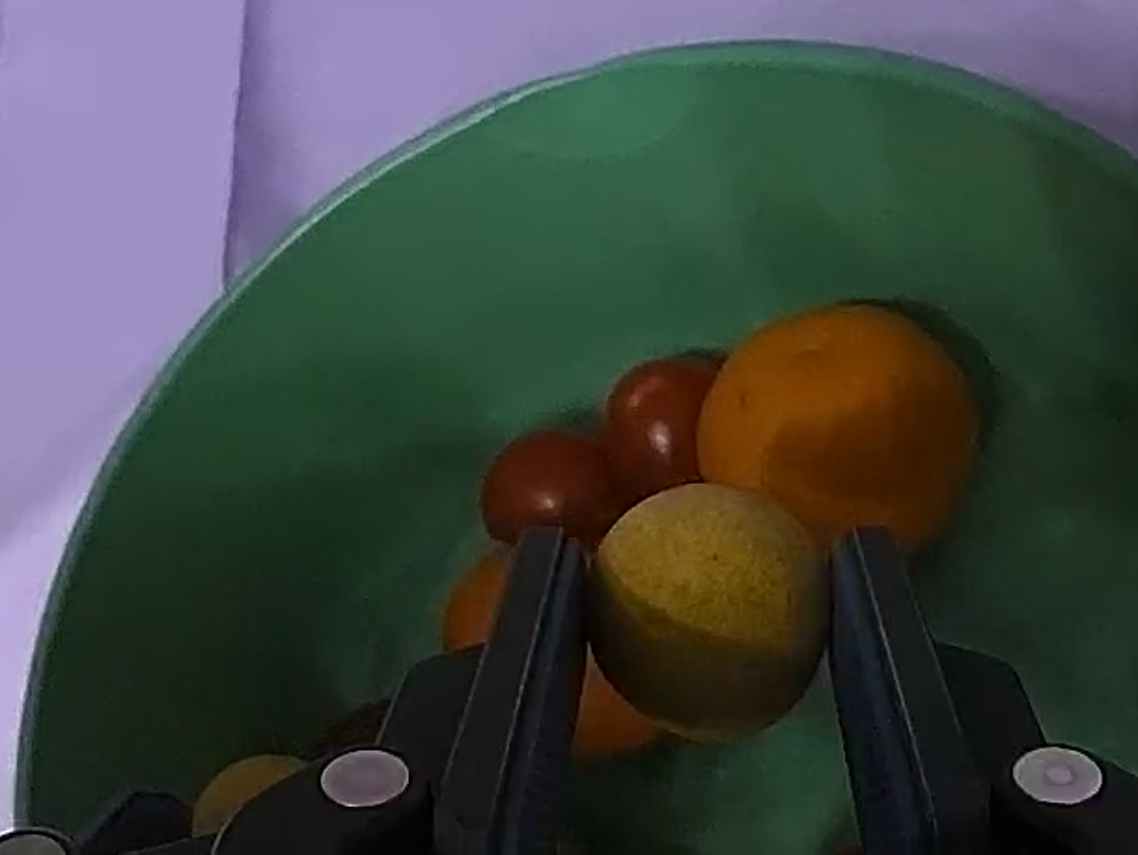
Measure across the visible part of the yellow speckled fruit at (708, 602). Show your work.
Physical size ≈ 2.6 cm
Endpoints: (708, 484), (708, 740)
Size in pixels = 740 - 484 = 256 px
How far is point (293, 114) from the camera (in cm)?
31.4
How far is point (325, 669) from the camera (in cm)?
21.0
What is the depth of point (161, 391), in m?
0.184
